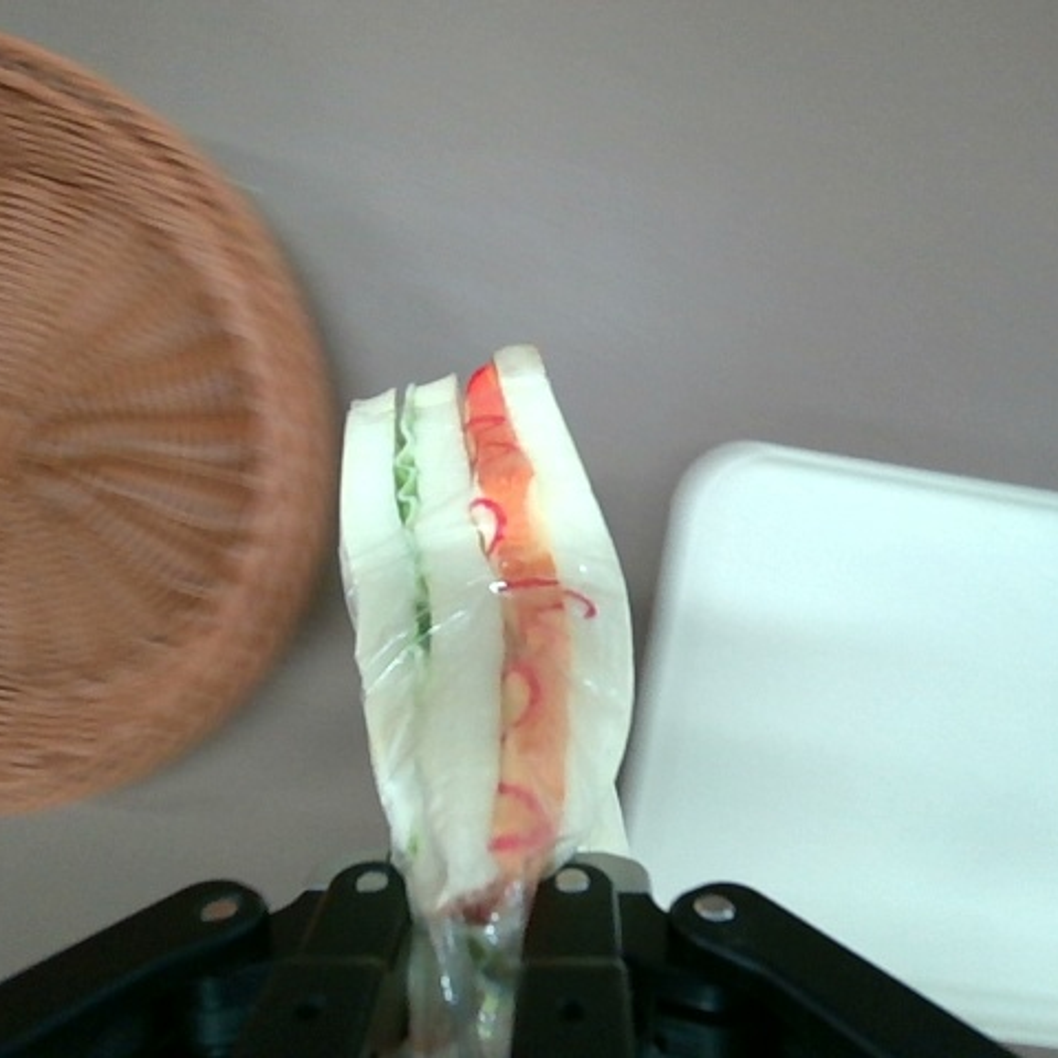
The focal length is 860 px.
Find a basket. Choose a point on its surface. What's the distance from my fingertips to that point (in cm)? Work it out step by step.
Where the fingertips would meet: pixel (498, 814), depth ~ 16.3 cm
Basket: pixel (93, 419), depth ~ 35.7 cm
Ahead = object depth - fingertip depth = 35.7 - 16.3 = 19.4 cm
Right of the fingertips ~ -18.4 cm
Down from the fingertips ~ -10.3 cm
Straight-line distance = sqrt(ahead**2 + right**2 + down**2) = sqrt(19.4**2 + (-18.4)**2 + (-10.3)**2) = 28.7 cm
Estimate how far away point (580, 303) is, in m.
0.374
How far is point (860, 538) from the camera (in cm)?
39.0
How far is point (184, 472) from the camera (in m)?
0.361
